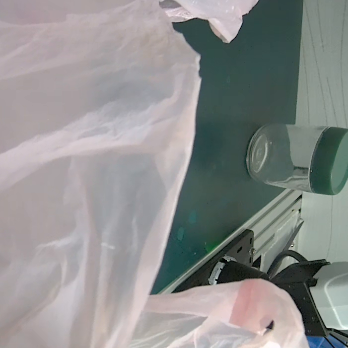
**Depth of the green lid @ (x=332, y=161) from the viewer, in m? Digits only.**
0.471

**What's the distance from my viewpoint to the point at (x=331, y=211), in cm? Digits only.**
72.2

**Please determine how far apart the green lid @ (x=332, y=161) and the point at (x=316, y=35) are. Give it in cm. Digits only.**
26.0

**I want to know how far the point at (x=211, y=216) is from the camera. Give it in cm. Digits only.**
49.0

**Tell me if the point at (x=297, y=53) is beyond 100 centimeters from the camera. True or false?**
False.

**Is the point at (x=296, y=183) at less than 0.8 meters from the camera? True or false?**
True.

